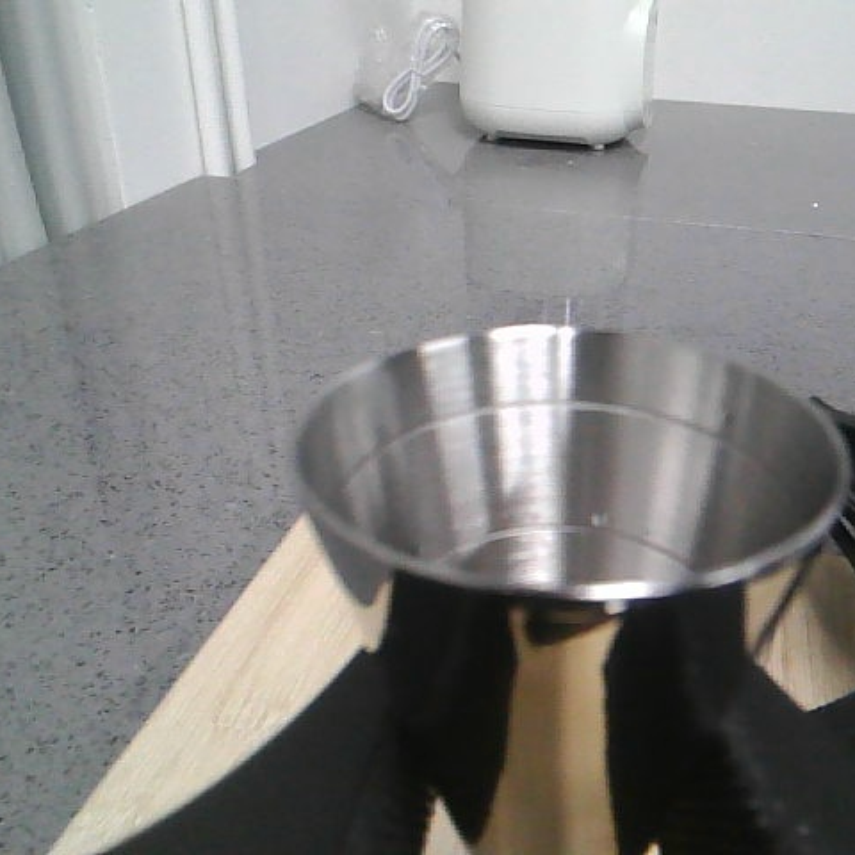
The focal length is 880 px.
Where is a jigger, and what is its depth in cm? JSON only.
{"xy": [558, 503], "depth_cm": 10.0}
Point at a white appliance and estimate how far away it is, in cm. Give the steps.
Location: (554, 70)
Edges: (462, 73), (652, 73)
Span in the image = 652 - 462 = 190 px
Real span ≈ 20.3 cm
Distance from the camera = focal length * real span / span in the image = 880 * 20.3 / 190 = 94.0 cm
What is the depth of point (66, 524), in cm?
34.3
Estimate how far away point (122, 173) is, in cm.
68.9
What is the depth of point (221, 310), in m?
0.530
